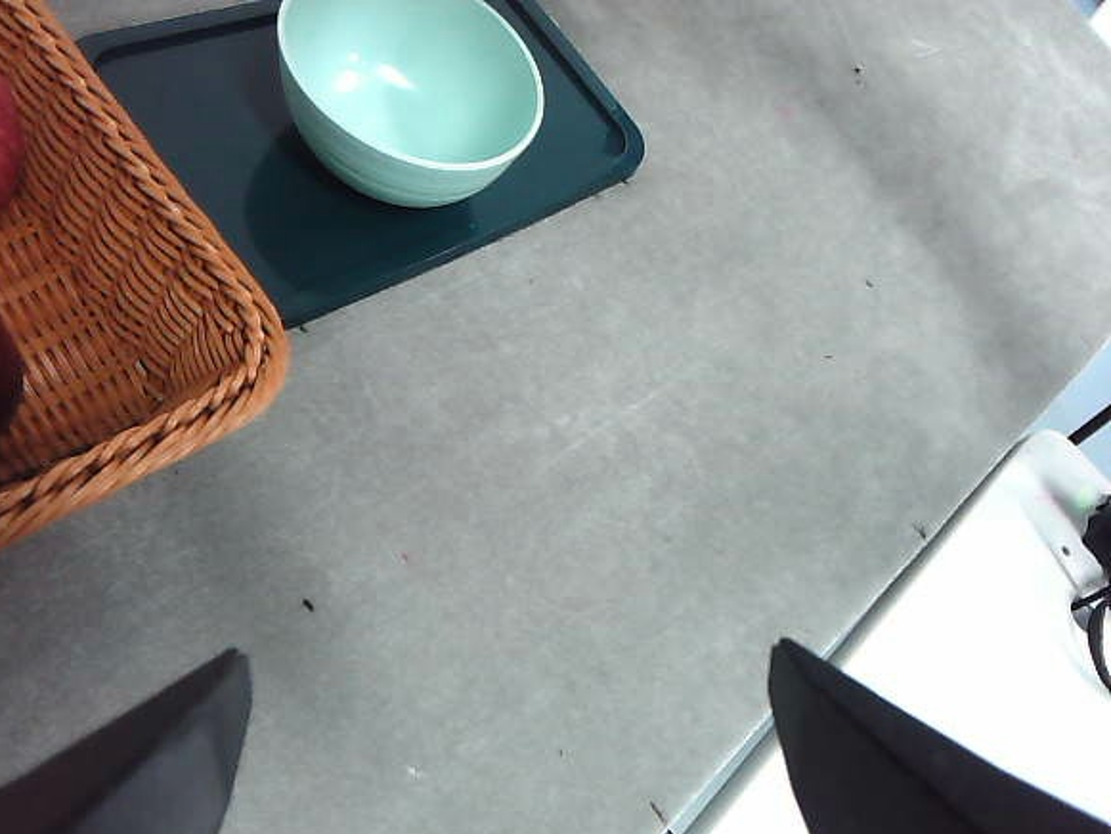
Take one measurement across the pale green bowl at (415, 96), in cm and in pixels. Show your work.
True size ≈ 11.6 cm
Edges: (289, 103), (544, 103)
Size in pixels = 544 - 289 = 255 px
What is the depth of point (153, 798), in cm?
9.5
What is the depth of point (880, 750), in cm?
9.0
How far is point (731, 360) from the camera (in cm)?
46.3
